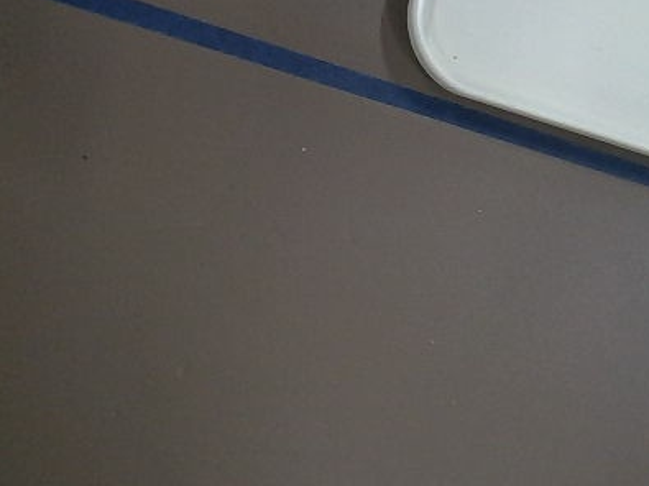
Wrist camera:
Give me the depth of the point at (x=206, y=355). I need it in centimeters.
31.2 cm
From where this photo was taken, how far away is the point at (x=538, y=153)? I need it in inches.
14.1 in
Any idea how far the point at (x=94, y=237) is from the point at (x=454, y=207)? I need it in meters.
0.157 m
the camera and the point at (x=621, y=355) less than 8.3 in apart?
No
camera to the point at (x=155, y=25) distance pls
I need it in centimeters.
30.0 cm
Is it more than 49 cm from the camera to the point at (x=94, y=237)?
No
